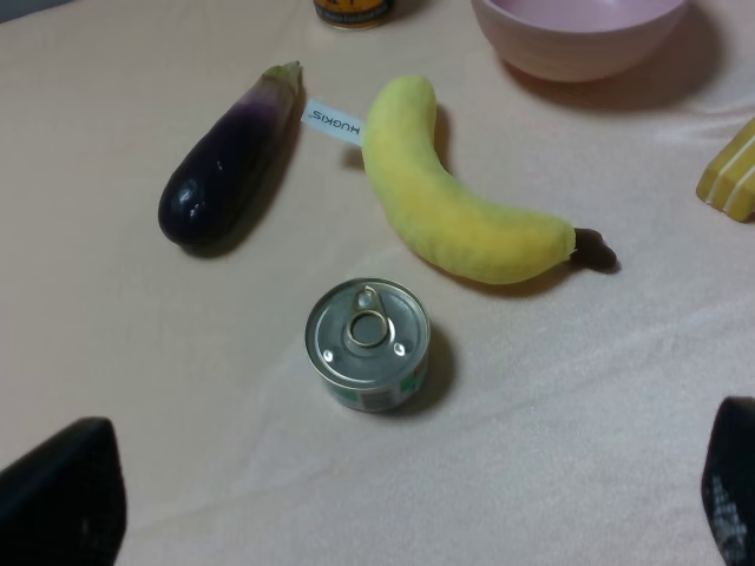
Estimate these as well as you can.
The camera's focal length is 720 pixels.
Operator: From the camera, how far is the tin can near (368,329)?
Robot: 0.356 m
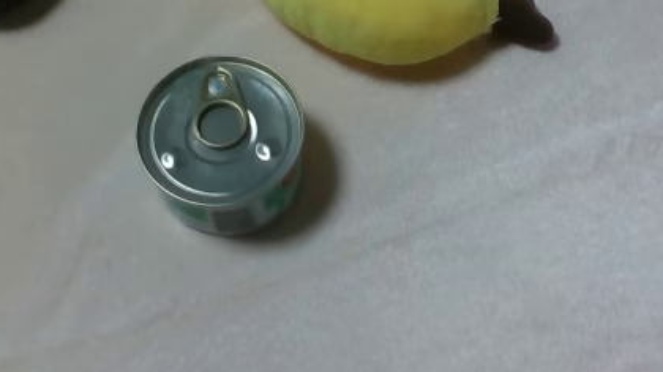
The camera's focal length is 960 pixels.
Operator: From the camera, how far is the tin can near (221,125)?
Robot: 0.356 m
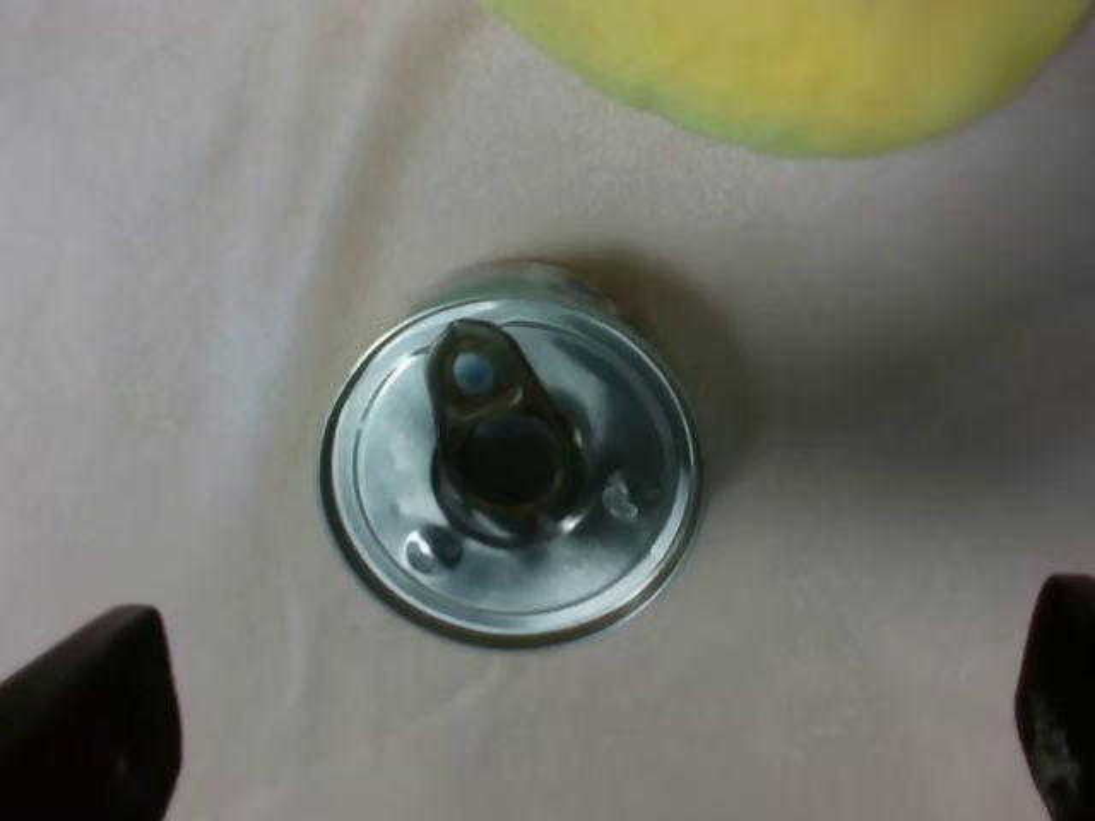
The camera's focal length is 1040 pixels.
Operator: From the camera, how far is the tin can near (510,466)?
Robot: 0.169 m
